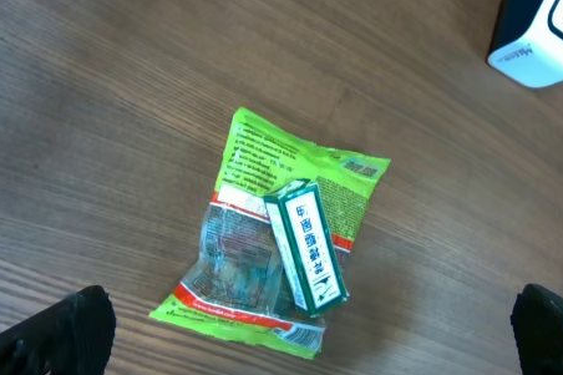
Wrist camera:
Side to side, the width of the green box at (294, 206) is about 3.7 centimeters.
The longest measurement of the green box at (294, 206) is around 9.7 centimeters.
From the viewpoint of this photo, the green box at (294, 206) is 28.4 centimeters away.
